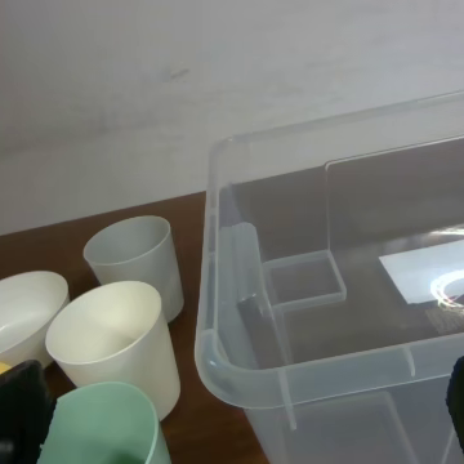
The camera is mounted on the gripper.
Sideways and up-down adjustment to point the claw at the green cup (inches)?

Left: 3.3 inches, then down: 5.1 inches.

From the tips of the fingers, how far forward along the approach axis is the green cup (inches)?

3.5 inches.

